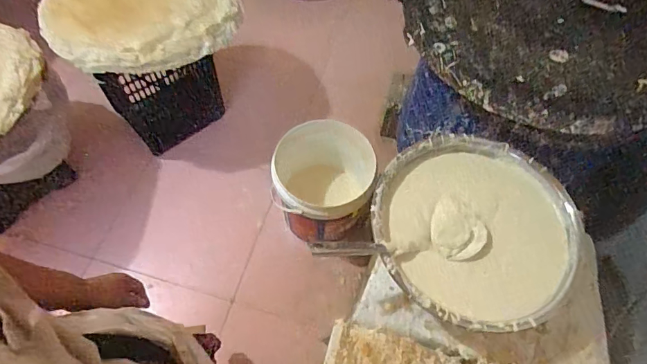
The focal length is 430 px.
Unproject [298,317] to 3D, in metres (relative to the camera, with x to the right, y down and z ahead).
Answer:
(-0.079, 0.426, 1.358)

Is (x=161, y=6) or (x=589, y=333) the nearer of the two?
(x=589, y=333)

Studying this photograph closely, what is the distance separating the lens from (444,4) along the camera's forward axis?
0.923 metres

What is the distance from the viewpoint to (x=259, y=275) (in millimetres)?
1453

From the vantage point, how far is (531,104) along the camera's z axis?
0.850 metres

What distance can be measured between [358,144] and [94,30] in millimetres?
877

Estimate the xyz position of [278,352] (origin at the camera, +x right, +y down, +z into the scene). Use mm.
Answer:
(-136, 513, 1304)

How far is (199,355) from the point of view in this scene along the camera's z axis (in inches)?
21.81

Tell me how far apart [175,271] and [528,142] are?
1.143 metres

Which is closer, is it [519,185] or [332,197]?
[519,185]

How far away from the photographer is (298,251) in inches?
57.82

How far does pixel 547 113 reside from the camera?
33.50 inches

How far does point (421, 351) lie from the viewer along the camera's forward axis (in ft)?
2.673

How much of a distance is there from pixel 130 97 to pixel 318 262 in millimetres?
810

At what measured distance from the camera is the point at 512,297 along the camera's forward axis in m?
0.775

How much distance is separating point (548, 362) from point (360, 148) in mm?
816

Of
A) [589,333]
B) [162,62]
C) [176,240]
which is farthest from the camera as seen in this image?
[176,240]

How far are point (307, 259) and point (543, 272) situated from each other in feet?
2.648

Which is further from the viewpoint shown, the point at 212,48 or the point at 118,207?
the point at 118,207

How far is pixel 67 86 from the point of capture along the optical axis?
1.480 meters

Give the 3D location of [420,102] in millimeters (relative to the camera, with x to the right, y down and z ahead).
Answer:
(246, -202, 1105)

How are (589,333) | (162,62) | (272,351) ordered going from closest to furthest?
1. (589,333)
2. (162,62)
3. (272,351)

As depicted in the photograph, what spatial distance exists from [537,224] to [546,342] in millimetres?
226
